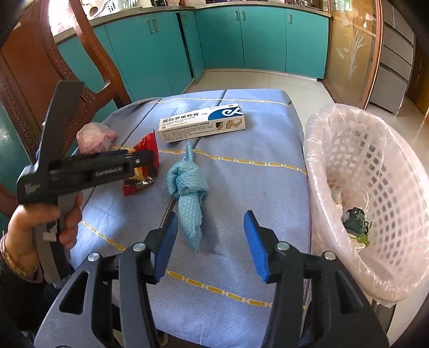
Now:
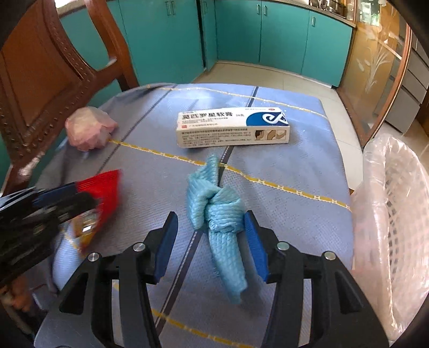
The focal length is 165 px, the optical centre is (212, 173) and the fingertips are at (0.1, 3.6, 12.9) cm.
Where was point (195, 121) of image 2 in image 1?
[171, 123]
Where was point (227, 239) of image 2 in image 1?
[188, 199]
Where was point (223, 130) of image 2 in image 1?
[191, 126]
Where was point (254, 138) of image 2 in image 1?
[215, 128]
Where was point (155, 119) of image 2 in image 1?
[145, 127]
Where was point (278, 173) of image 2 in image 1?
[235, 150]
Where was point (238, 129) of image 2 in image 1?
[202, 124]
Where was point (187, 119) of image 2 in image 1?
[166, 122]
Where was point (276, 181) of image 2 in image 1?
[232, 156]
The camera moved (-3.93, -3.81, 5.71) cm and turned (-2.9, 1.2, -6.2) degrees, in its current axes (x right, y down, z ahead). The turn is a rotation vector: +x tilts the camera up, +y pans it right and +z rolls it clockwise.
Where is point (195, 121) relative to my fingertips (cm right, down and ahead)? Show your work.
In image 1: (171, 123)
Lens distortion: too large to triangulate
Depth ~ 17.8 cm
Right of the camera ~ -1.9 cm
Down from the camera ~ -5.8 cm
From the fingertips = (right, down, depth) - fingertips = (-1.9, -5.8, 17.8) - (0.1, 3.6, 12.9) = (-2.0, -9.4, 4.9) cm
Is that point where the fingertips would close? no
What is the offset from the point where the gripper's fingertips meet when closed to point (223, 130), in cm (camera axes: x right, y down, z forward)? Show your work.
In image 1: (191, 126)
Lens distortion: small
Corrected for the turn = (191, 126) rotated by (2.9, -1.2, 6.2) degrees = (193, 114)
Disparity in x = 193 - 223 = -30 px
Pixels from centre = 193 - 212 = -19 px
Depth = (focal length * move right - pixels from centre * move ahead) / disparity = (165 * (-3.93) - (-19) * 5.71) / (-30) = (-648.45 - (-108.49)) / (-30) = -539.96 / (-30) = 18.0 cm
Right of the camera = (x - centre x) * depth / focal length = (223 - 212) * 18.0 / 165 = 1.2 cm
Down from the camera = (y - centre y) * depth / focal length = (130 - 173) * 18.0 / 165 = -4.7 cm
From the fingertips = (right, down, depth) - fingertips = (1.2, -4.7, 18.0) - (0.1, 3.6, 12.9) = (1.1, -8.3, 5.1) cm
Is that point where the fingertips would close? no
